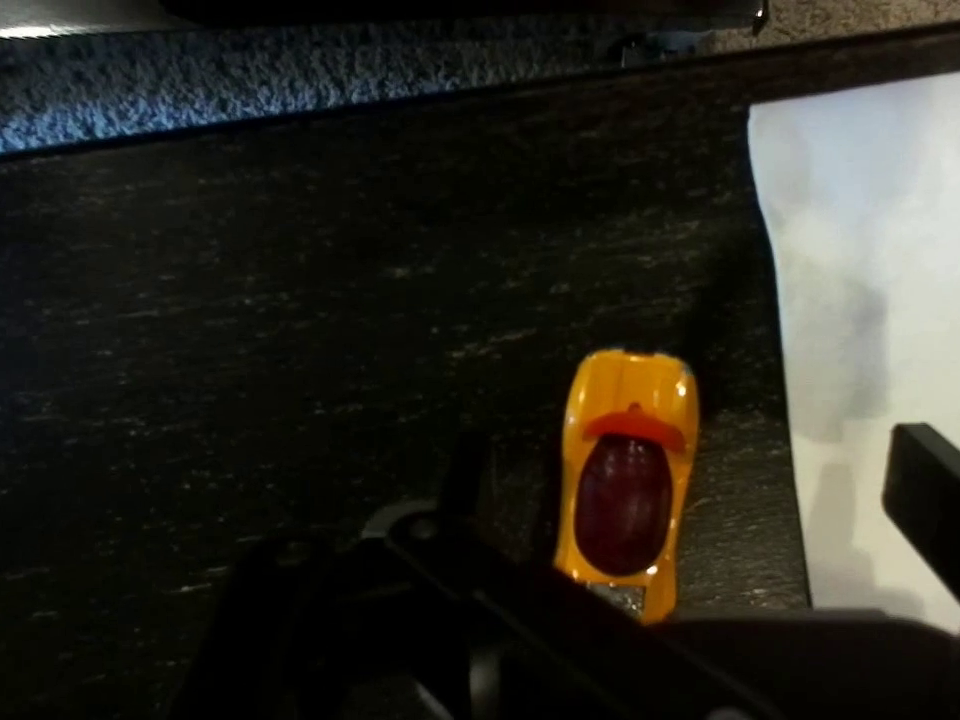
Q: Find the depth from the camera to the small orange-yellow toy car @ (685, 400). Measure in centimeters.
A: approximately 16.5 cm
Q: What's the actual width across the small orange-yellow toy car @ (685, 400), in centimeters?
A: approximately 2.9 cm
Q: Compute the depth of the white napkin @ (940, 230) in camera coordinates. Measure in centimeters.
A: approximately 18.0 cm
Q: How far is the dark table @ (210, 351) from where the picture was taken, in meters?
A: approximately 0.178 m
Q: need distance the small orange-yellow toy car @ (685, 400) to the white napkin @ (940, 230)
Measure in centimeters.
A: approximately 7.8 cm
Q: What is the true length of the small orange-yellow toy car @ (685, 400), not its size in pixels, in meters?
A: approximately 0.054 m
